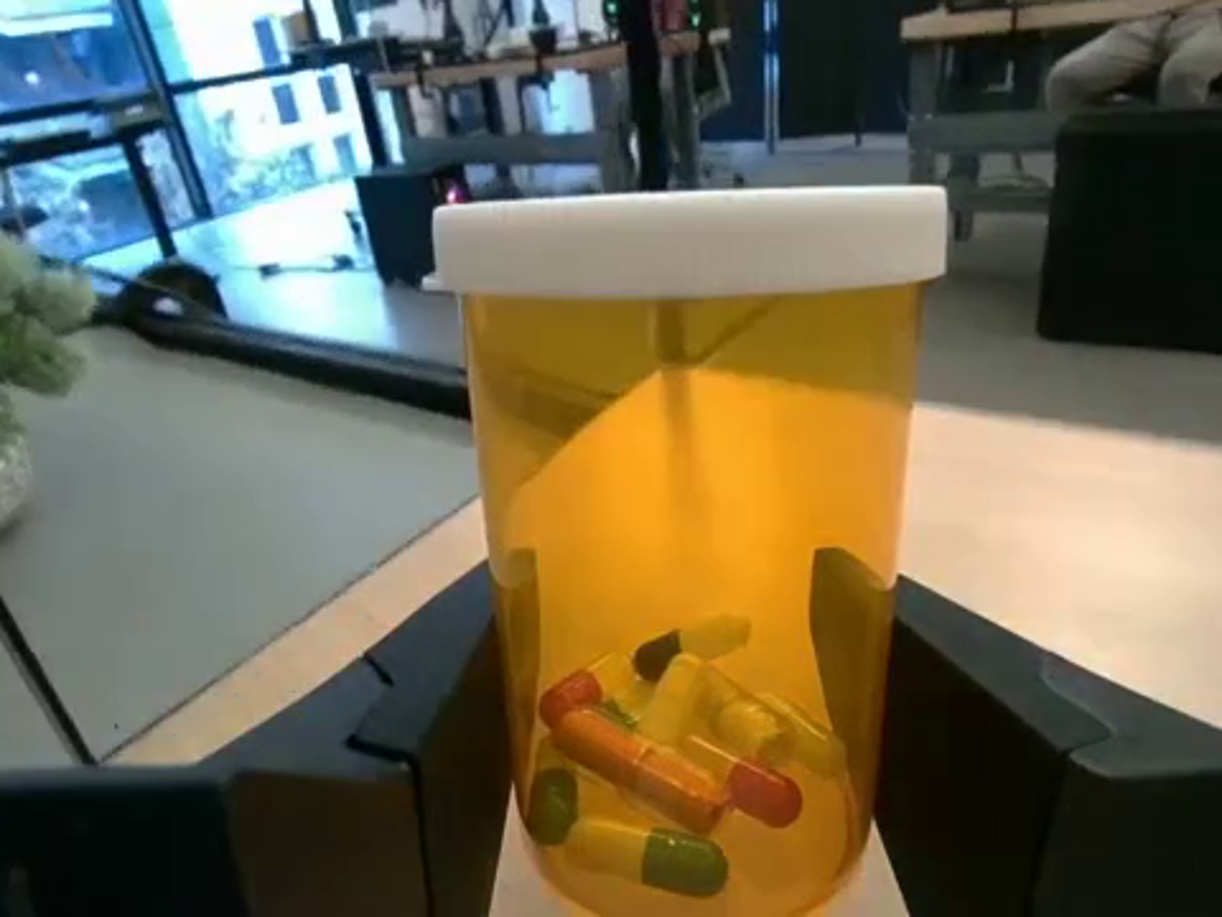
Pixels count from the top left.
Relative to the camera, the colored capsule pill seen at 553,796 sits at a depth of 7 cm.
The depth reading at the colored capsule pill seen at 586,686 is 7 cm.
